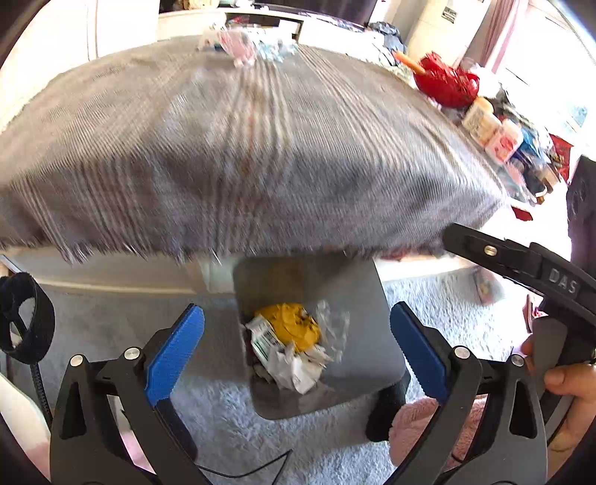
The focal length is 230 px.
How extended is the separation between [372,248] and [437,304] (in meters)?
0.454

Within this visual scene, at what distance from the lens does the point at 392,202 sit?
0.221 m

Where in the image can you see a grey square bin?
[357, 299]

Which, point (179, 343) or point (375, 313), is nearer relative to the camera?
point (179, 343)

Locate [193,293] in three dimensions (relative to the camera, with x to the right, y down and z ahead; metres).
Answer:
(-0.210, 0.107, 0.415)

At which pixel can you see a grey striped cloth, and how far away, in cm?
(242, 149), 14.5 cm

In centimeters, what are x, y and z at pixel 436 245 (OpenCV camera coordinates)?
(23.3, 0.9, 33.7)

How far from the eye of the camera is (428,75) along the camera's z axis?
40.8cm

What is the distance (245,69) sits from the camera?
0.235 metres

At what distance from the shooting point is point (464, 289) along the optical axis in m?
0.633

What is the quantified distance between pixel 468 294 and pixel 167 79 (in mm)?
949

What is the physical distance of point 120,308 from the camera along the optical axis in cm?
37.1

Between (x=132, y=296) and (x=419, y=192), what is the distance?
0.535m

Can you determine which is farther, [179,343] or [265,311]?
[265,311]

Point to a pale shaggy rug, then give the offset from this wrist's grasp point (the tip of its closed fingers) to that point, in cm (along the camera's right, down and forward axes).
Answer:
(447, 309), offset (45.8, 17.8, 44.5)

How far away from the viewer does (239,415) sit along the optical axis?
335mm

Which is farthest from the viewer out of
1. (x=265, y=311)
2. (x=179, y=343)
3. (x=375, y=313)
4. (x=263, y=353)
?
(x=265, y=311)

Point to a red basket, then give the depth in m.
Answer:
(447, 80), 0.378 m

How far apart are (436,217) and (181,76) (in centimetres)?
36.7

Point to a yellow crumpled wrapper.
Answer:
(292, 324)

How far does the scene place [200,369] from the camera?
0.366 metres

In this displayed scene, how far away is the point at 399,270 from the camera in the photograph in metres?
0.550
